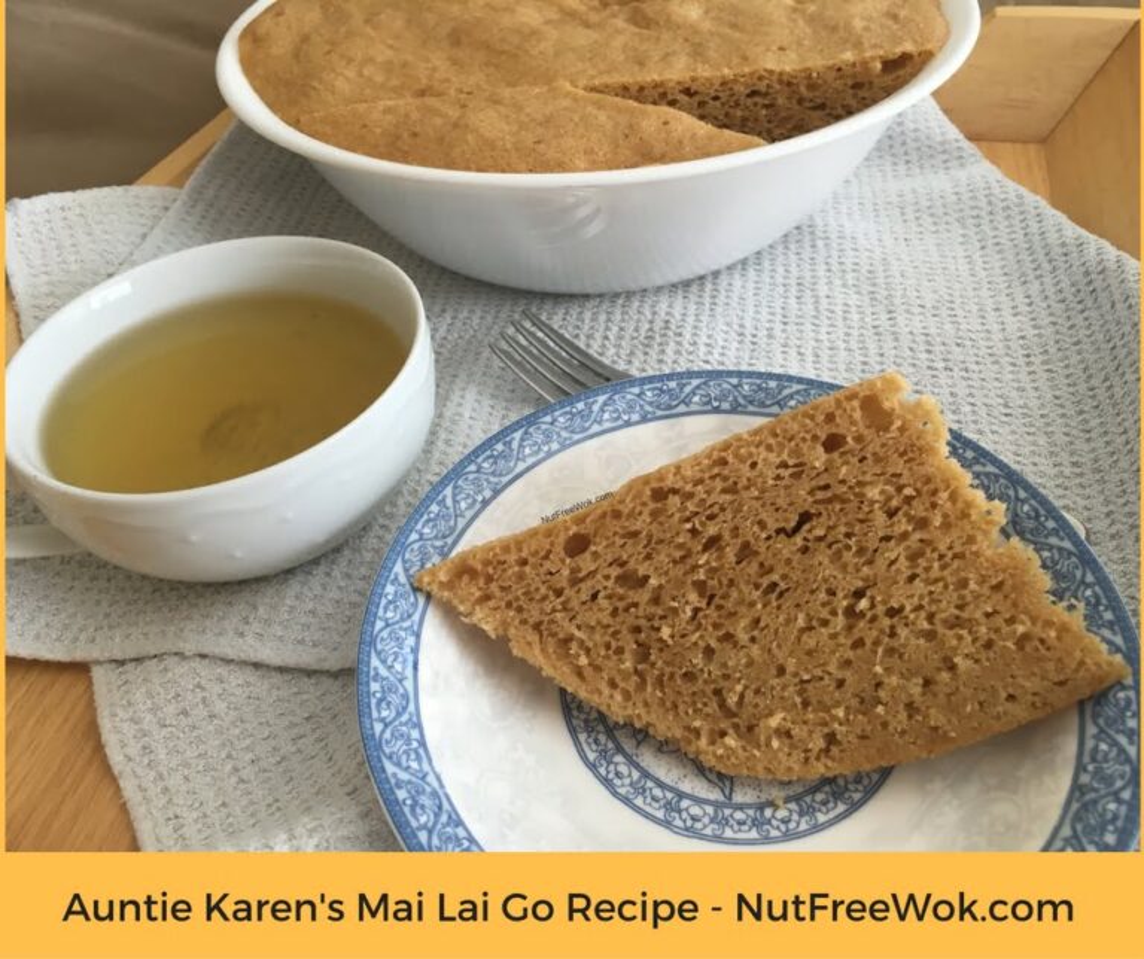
Whats the length of the slice of cake located at (793, 600)
(Unit: centimetres) Just the number.
15.4
Estimate the actual length of the blue and white patterned plate. (Unit: centimetres) Just the number.
16.7
closest to cam between the blue and white patterned plate and the silver fork located at (578, 368)?
blue and white patterned plate
How far back from the lens is the slice of cake located at (793, 600)? (Unit: centimetres) Just the number.
32.9
